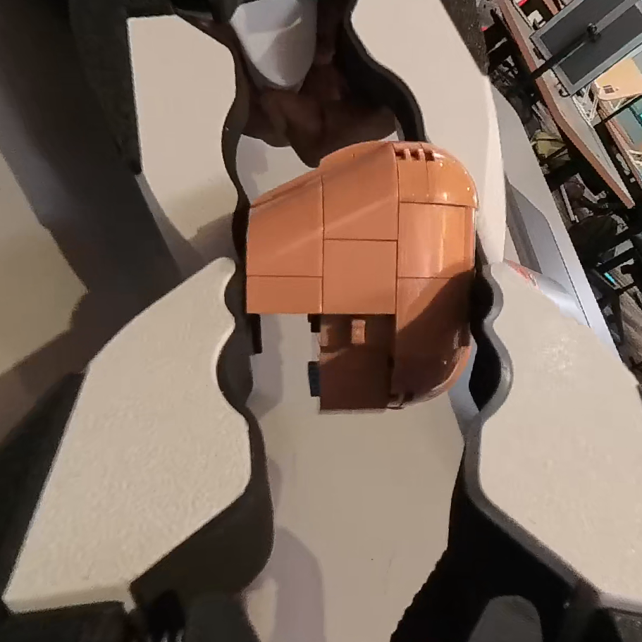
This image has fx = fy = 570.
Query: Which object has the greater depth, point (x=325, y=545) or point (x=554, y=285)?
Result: point (x=554, y=285)
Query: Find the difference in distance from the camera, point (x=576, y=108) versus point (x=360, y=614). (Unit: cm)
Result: 247.8cm
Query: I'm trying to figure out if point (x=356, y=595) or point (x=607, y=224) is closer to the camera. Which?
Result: point (x=356, y=595)
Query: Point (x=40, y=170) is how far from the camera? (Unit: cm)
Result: 19.0cm
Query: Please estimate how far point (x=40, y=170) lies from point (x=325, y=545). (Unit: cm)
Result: 15.6cm
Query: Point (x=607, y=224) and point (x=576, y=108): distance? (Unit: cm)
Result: 168.0cm
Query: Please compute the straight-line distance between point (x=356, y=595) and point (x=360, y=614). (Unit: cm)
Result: 0.6cm
